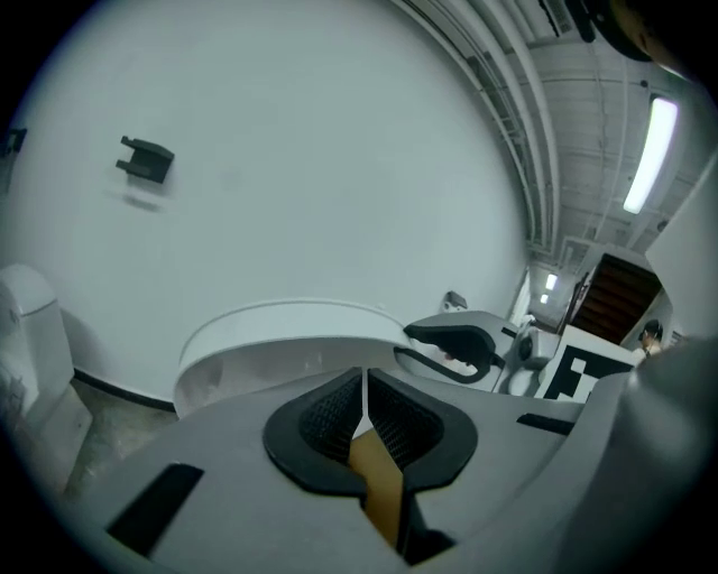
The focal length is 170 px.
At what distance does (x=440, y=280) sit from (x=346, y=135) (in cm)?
98.4

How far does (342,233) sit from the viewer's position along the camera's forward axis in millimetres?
641

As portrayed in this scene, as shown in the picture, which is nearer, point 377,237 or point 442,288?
point 377,237

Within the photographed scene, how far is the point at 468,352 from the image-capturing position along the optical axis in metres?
0.155

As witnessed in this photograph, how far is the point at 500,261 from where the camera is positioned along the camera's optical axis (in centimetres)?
167.0

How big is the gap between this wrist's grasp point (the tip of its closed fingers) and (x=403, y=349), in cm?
6.6

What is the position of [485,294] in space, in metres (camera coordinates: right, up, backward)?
(1.377, -0.084, -1.680)

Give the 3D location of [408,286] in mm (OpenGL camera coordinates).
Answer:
(258, 3, -939)

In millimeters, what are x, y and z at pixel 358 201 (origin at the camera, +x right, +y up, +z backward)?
(-19, 340, -629)

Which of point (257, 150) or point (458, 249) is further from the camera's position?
point (458, 249)

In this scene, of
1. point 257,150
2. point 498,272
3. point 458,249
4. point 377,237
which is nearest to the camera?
point 257,150

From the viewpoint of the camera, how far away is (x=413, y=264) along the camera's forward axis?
90.2cm

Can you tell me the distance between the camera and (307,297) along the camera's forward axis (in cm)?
65.1

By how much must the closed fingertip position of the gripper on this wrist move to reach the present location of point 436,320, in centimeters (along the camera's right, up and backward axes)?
(7.0, 1.8, -6.1)

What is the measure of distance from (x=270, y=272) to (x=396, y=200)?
2.002ft

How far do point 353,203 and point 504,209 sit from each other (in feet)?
5.771

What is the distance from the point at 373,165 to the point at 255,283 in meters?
0.640

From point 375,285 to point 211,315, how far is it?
685 millimetres

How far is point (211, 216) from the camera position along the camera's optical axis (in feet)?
1.289

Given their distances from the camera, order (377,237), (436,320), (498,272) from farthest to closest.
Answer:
(498,272) > (377,237) > (436,320)

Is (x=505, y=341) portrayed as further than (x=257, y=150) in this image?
No

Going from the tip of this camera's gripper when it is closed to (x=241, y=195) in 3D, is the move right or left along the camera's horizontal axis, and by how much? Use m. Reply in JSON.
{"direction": "left", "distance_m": 0.383}

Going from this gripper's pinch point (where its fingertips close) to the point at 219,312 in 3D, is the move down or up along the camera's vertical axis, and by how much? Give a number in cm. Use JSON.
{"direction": "down", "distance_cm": 3.5}

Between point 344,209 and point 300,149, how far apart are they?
0.871 ft

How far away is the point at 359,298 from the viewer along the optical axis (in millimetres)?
785

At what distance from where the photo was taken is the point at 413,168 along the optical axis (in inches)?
27.71

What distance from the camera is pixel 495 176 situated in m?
1.130
